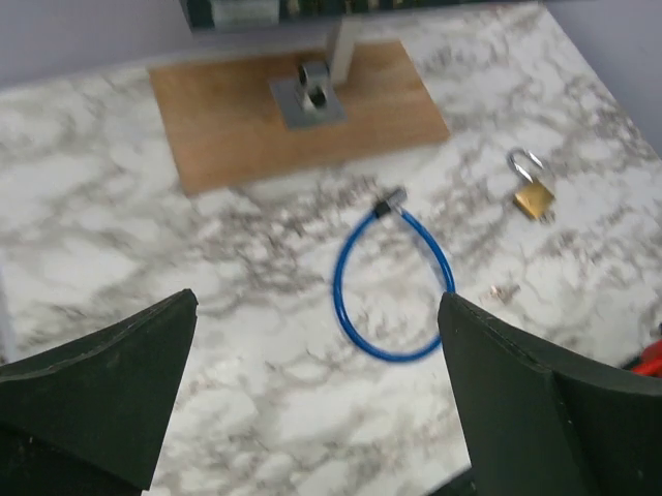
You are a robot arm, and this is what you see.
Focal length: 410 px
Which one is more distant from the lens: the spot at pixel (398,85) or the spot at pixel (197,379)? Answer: spot at pixel (398,85)
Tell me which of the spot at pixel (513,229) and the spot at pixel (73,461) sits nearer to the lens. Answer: spot at pixel (73,461)
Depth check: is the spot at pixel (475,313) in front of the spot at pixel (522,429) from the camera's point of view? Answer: no
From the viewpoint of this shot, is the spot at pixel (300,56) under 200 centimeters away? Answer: yes
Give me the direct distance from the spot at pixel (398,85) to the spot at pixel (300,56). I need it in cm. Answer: 17.5
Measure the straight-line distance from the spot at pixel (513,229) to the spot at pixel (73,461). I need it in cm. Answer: 67.5
